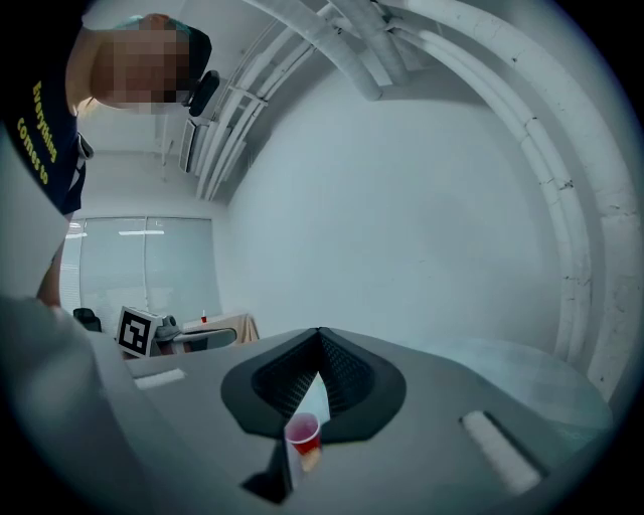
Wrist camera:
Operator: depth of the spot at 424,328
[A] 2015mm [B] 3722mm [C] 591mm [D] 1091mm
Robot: [C]
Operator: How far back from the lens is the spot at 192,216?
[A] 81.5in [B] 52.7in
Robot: [A]
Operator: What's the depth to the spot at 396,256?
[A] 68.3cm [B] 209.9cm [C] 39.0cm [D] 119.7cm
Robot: [A]
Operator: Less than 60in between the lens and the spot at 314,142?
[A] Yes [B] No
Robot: [A]
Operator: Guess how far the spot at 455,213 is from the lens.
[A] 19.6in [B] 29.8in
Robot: [A]
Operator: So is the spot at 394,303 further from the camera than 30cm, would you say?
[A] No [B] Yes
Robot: [B]
